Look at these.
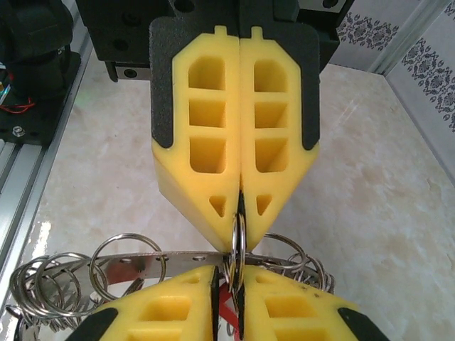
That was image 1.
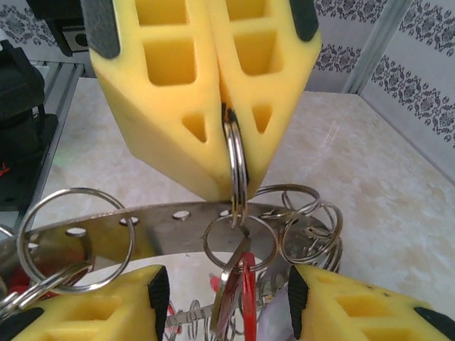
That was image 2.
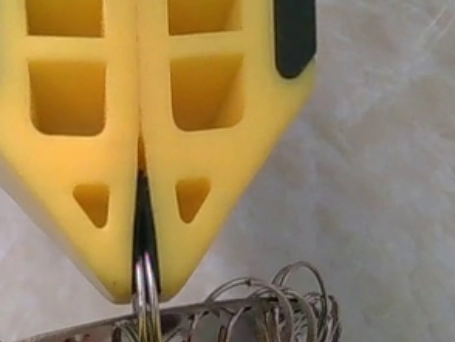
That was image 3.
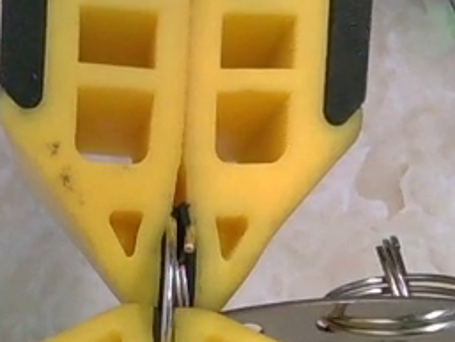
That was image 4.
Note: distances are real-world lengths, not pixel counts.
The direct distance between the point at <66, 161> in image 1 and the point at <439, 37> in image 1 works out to 83 cm.
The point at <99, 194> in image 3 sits 8 cm from the camera.
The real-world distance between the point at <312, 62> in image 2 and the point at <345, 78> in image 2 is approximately 85 cm.
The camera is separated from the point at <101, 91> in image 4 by 9 cm.
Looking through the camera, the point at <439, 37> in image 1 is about 66 cm away.
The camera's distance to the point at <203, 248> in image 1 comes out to 34 cm.
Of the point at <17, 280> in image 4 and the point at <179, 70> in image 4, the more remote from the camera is the point at <17, 280> in image 4.
